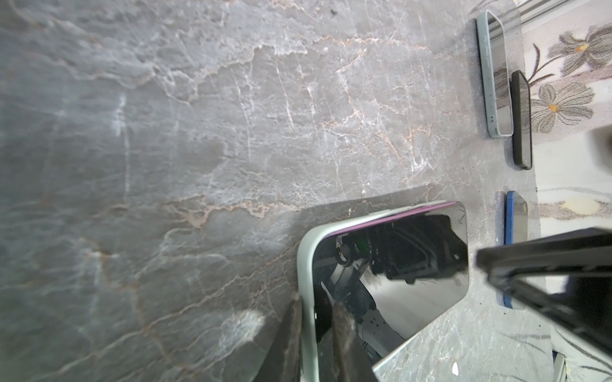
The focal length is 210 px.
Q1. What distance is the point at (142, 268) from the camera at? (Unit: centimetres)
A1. 6.8

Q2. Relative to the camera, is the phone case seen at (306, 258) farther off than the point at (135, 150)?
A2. yes

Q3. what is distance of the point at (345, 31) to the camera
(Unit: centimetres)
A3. 13.0

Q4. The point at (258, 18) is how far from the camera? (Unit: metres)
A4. 0.097

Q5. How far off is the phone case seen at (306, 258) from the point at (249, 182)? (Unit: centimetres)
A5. 3.9

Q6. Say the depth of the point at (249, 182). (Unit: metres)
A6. 0.090

